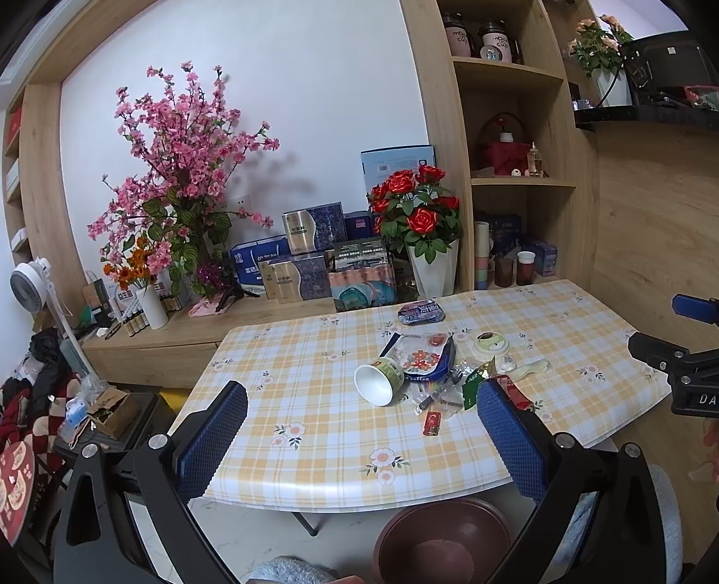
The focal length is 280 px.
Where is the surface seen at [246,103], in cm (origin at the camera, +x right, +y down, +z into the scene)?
(-46.9, -79.0, 92.4)

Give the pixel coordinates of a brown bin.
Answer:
(442, 544)

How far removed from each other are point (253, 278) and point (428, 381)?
881mm

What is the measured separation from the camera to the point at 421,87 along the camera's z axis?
2.875 feet

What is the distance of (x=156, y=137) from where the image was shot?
2.295 ft

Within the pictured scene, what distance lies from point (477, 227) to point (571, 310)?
0.388 meters

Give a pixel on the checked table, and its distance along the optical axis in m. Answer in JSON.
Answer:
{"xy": [315, 362], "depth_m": 0.657}

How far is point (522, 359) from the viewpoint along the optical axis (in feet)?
1.764

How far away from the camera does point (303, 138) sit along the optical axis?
3.283 ft

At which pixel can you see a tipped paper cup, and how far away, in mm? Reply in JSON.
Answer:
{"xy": [378, 381], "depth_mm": 516}

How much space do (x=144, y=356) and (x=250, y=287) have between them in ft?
1.962

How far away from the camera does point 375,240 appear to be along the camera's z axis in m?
0.990

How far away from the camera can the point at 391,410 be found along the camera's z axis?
488 millimetres

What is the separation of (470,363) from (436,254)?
1.190 ft

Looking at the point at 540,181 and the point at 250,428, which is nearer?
the point at 250,428

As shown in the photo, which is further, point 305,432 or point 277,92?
point 277,92

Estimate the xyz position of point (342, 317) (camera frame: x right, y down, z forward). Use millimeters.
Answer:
(-50, 75, 837)

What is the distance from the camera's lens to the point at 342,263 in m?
0.967

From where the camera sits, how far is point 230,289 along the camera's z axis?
1.141 m

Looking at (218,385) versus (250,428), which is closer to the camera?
(250,428)
